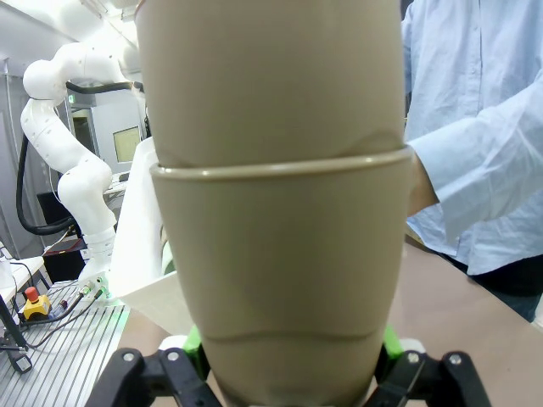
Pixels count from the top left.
Depth of the spot at pixel (60, 290) from the viewer in centimeters?
=> 90.3 centimeters.
Guess how far the spot at pixel (372, 183) is from the lens. Report lengths in centimeters.
=> 6.0 centimeters.
camera to the spot at pixel (47, 385) longer than camera to the spot at pixel (192, 380)? Reply YES or NO.
=> YES.
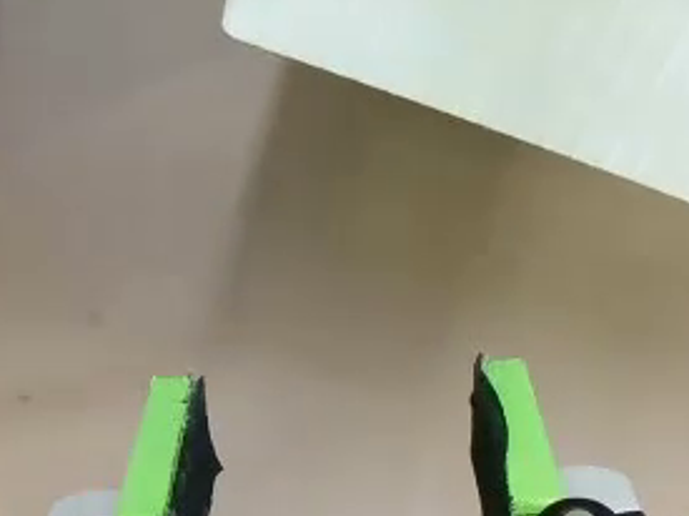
Depth of the spot at pixel (357, 181) from the viewer in centimeters?
=> 54.9 centimeters.
Guess how far the spot at pixel (314, 389) is from the lens. Report lengths in centimeters.
=> 48.5 centimeters.
camera to the spot at pixel (329, 86) longer than camera to the spot at pixel (93, 397)? Reply YES or NO.
=> YES.
